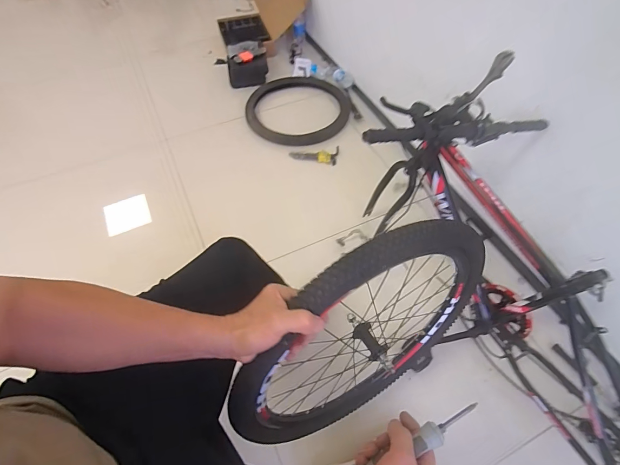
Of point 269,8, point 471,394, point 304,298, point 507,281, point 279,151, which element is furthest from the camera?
point 269,8

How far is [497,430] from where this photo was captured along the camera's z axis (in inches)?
34.14

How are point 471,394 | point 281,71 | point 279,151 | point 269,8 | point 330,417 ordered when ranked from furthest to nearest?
point 269,8
point 281,71
point 279,151
point 471,394
point 330,417

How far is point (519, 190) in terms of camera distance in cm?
101.2

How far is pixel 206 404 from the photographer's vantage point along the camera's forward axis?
492mm

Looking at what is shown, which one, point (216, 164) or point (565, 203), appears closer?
point (565, 203)

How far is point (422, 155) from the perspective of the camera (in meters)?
0.932

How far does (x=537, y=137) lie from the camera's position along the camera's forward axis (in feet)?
3.017

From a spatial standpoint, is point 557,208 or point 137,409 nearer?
point 137,409

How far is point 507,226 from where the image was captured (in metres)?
0.774

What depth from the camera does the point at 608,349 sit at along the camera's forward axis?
33.73 inches

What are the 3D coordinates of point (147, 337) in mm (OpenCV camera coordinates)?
(-180, 117, 389)

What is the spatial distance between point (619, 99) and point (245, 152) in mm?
1258

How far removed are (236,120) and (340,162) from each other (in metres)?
0.548

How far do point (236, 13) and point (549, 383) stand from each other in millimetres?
2564

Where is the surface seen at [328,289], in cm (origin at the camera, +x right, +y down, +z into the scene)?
(2.3, 7.0, 42.2)

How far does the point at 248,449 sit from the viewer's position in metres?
0.564

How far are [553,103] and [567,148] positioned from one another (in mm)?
123

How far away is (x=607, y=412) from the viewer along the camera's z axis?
86.1 cm

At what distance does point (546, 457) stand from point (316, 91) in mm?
1627

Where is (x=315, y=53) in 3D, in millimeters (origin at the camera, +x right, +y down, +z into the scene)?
(31, -964, 1886)

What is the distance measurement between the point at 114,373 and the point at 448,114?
739 mm
